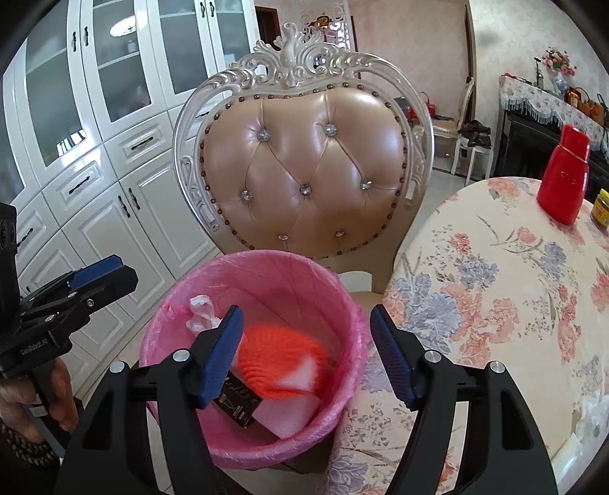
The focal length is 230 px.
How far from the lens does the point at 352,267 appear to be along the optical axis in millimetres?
593

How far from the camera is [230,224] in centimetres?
51.0

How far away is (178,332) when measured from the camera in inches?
10.15

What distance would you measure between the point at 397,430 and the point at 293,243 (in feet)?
1.420

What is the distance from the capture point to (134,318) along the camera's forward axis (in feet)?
3.551

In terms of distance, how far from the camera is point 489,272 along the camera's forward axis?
0.258m

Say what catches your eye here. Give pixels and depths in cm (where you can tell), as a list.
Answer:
- orange foam net (278, 358)
- crumpled white plastic bag (200, 312): 27.8 cm
- pink bag (267, 255): 28.4 cm

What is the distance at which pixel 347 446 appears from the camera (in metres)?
0.150

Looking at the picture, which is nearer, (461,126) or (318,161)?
(318,161)

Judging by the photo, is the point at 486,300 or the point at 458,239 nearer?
the point at 486,300

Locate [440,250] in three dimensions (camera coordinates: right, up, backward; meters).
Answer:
(0.197, 0.002, -0.305)

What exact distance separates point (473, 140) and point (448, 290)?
2180mm

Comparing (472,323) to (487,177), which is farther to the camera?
(487,177)

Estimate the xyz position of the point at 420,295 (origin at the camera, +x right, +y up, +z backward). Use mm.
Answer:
(139, -53, -256)

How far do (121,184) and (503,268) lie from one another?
1.361 metres

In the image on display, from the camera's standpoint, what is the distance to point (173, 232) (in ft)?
3.891

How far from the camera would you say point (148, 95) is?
0.765 meters

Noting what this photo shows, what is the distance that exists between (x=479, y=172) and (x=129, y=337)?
336.8 cm
